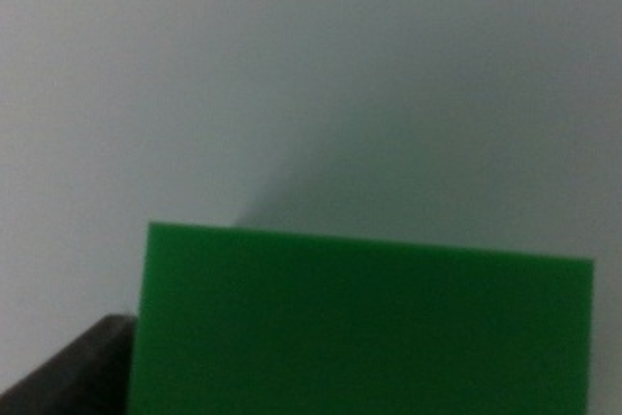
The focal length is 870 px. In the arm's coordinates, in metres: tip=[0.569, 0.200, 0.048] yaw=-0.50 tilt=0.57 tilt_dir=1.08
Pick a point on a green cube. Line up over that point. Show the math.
Green cube: pixel (369, 361)
Going straight down, the gripper lands at: (411, 388)
Gap right in the picture ≈ -0.006 m
Gap up in the picture ≈ 0.003 m
Picture right, in the arm's axes = (cos(yaw), sin(yaw)) = (cos(-0.50), sin(-0.50)) = (0.878, -0.479)
Picture up, in the arm's axes = (-sin(yaw), cos(yaw)) = (0.479, 0.878)
Move = gap right · picture right + gap up · picture up = -0.006 · (0.878, -0.479) + 0.003 · (0.479, 0.878) = (-0.004, 0.006) m
New position = tip + move = (0.569, 0.200) + (-0.004, 0.006) = (0.565, 0.206) m
Distance to move = √((-0.004)² + 0.006²) = 0.007 m
Lined up to begin with (within 0.02 m)? 0.007 < 0.02, so yes
